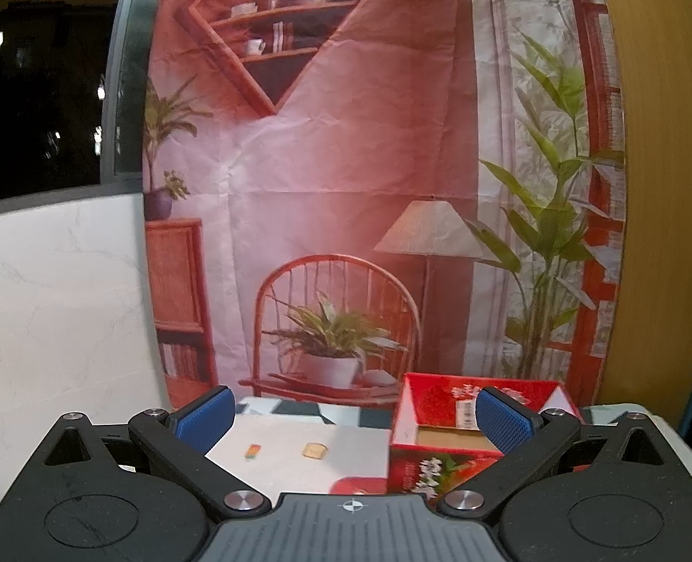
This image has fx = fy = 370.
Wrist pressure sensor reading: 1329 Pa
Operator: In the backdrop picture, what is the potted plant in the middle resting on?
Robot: The potted plant is resting on a chair with a rounded, spindled back.
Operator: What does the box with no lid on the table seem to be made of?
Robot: It seems to be made of cardboard.
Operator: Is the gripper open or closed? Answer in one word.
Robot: Open
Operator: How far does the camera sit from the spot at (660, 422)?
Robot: 57.2 centimetres from the camera.
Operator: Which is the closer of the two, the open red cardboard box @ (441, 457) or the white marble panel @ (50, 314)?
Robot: It's the open red cardboard box.
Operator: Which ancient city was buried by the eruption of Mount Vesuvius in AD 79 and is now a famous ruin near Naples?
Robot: The city was Pompeii.
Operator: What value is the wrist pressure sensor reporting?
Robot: The wrist pressure sensor is reporting 1329 Pa.
